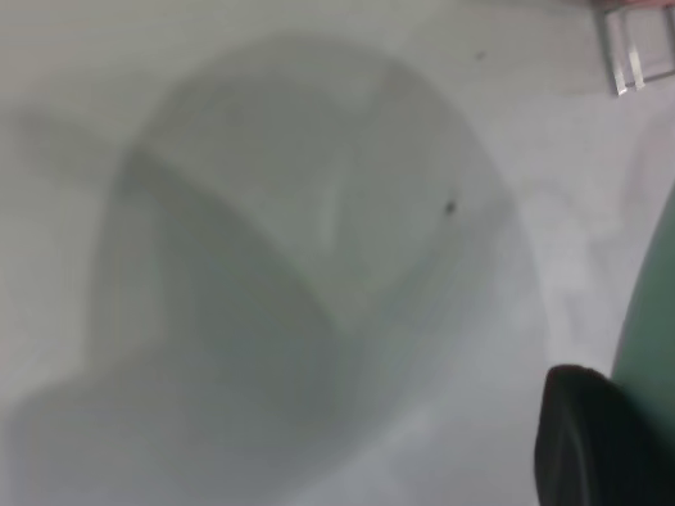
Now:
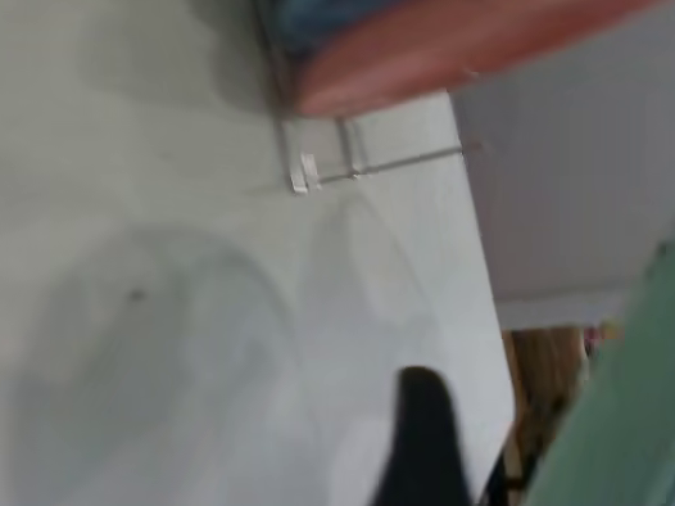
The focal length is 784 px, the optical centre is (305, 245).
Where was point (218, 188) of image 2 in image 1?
[537, 91]
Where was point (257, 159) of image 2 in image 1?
[578, 58]
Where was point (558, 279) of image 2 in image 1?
out of view
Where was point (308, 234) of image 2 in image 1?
[632, 141]
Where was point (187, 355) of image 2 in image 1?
[506, 268]
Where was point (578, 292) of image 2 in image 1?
out of view
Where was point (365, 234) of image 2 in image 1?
out of view
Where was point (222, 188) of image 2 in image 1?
[541, 91]
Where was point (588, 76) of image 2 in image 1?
out of view
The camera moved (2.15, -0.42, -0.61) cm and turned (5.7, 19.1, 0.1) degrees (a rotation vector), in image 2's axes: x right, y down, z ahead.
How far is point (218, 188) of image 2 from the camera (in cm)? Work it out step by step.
Match in image 1: (537, 91)
Lens distortion: small
Corrected for the turn = (537, 91) rotated by (-5.7, -19.1, -0.1) degrees = (267, 176)
Shift in x = 267 - 218 = 49 px
Pixels from centre = 267 - 305 = -38 px
Depth = (focal length · move right - pixels from centre · move ahead) / shift = (784 · 2.15 - (-38) · (-0.61)) / 49 = (1685.6 - 23.18) / 49 = 1662.42 / 49 = 33.9 cm
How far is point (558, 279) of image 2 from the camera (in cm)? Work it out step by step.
Match in image 1: out of view, so can't triangulate
Estimated depth ≈ 91.7 cm
